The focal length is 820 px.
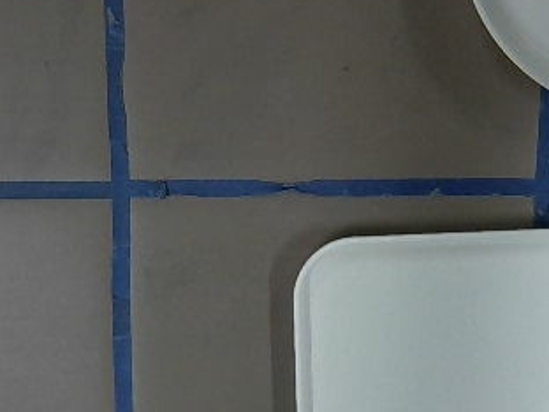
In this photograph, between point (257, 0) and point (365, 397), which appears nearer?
point (257, 0)

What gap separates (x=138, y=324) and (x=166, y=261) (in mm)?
40

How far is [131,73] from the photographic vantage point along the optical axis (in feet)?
1.441

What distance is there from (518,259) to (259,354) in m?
0.158

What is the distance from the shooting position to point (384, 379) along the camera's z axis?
478 mm

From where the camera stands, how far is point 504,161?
1.511 ft

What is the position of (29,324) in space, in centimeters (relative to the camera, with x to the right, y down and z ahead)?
(-13.8, 6.7, 46.2)

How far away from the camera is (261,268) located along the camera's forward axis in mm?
464

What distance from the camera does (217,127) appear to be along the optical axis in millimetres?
447

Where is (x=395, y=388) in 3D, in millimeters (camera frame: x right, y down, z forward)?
(70, 106, 480)

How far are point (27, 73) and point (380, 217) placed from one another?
209 mm

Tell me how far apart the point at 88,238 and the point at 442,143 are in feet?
0.668

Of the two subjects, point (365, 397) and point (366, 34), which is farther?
point (365, 397)

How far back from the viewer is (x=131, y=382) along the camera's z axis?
0.471m

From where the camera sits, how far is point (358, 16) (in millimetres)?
441

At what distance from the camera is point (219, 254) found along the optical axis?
461mm

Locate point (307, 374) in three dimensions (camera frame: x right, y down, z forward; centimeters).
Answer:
(1.9, 9.6, 47.4)

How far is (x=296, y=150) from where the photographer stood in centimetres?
45.2

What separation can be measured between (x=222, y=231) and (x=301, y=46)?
4.38 inches

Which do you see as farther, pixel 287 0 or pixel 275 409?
pixel 275 409

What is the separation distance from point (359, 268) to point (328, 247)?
0.024m
